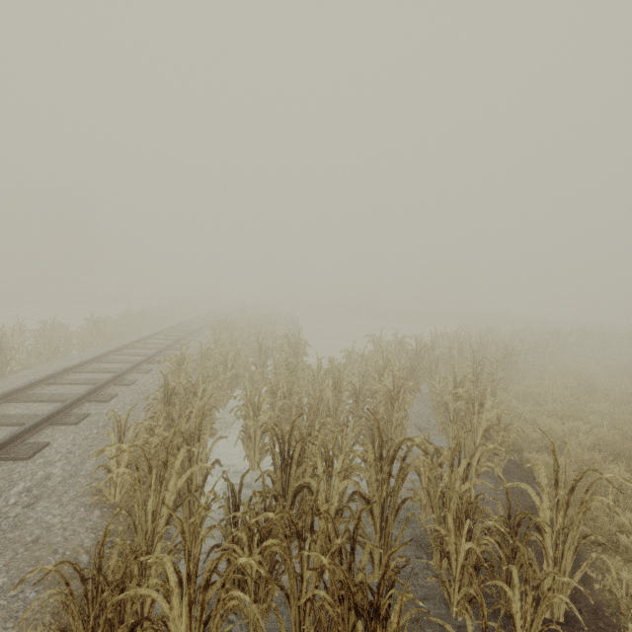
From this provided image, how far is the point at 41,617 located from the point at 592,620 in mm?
5538

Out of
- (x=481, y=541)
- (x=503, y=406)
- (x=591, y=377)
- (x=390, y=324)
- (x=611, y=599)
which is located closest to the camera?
(x=481, y=541)

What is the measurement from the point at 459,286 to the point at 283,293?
34147 mm

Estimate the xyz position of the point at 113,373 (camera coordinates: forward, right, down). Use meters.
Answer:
(9.30, -5.97, 1.70)

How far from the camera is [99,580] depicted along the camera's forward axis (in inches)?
101

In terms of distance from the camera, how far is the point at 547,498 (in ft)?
11.3

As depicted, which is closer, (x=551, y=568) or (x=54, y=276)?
(x=551, y=568)

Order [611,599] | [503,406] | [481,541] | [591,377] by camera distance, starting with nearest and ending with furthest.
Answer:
1. [481,541]
2. [611,599]
3. [503,406]
4. [591,377]

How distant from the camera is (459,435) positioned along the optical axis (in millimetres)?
3783

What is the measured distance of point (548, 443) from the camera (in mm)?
7277

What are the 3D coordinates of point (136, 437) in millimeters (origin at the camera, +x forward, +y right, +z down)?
(4430, -2512, 1710)

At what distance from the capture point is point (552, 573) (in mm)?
2703

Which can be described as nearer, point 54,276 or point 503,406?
point 503,406

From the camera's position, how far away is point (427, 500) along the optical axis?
485 centimetres

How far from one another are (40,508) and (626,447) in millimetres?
9941

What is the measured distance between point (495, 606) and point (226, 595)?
2.42 m

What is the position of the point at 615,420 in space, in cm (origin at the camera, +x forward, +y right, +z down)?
(820, 777, 270)

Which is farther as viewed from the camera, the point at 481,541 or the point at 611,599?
the point at 611,599

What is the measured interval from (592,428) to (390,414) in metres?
6.01
